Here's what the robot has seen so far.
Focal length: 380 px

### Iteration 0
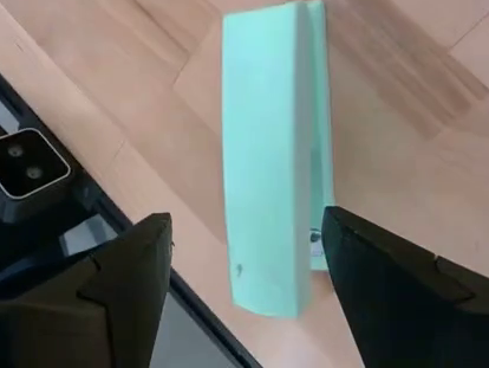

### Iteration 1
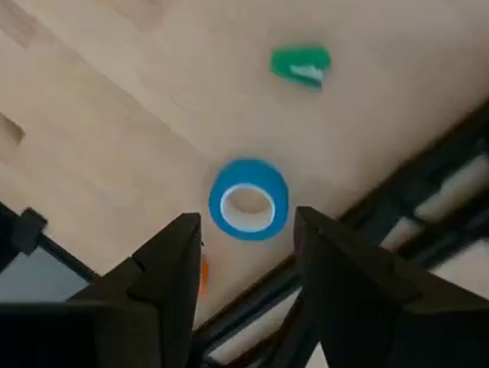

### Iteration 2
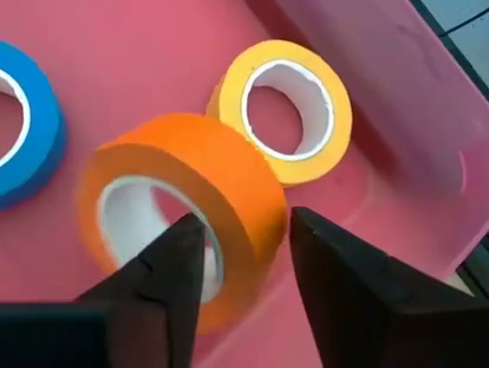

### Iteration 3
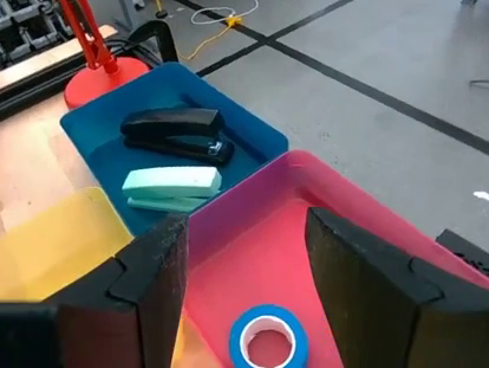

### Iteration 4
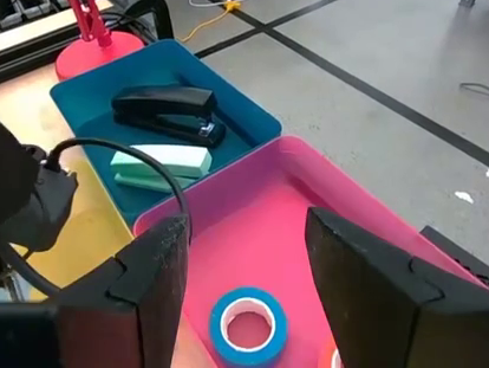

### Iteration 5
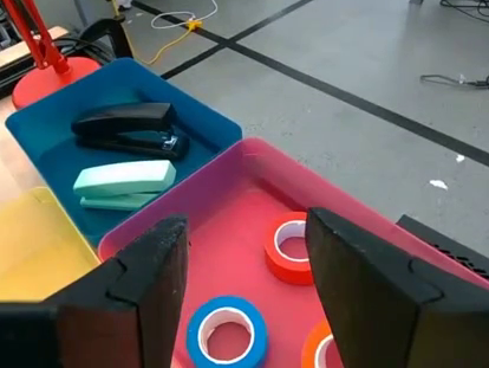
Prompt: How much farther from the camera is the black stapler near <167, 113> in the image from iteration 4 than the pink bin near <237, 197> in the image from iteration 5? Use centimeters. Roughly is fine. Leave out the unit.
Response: 6

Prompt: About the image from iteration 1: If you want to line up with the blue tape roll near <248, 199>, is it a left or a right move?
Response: right

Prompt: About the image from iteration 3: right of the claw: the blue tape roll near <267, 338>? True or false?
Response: True

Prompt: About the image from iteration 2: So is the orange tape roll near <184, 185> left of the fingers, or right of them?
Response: left

